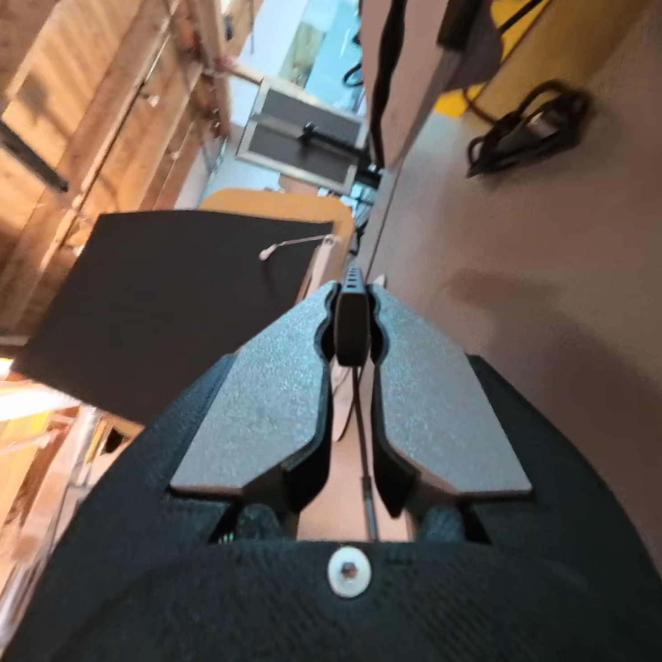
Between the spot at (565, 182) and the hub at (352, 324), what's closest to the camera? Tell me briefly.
Should be the hub at (352, 324).

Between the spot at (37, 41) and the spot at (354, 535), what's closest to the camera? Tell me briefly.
Should be the spot at (354, 535).

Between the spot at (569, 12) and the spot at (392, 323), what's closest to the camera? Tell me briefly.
Should be the spot at (392, 323).

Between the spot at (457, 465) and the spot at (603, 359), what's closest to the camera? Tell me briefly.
Should be the spot at (457, 465).

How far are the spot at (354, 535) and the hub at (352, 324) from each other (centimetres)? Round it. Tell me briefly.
About 27 centimeters.

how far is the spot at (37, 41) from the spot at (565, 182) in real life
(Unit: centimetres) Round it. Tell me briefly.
Around 404 centimeters.

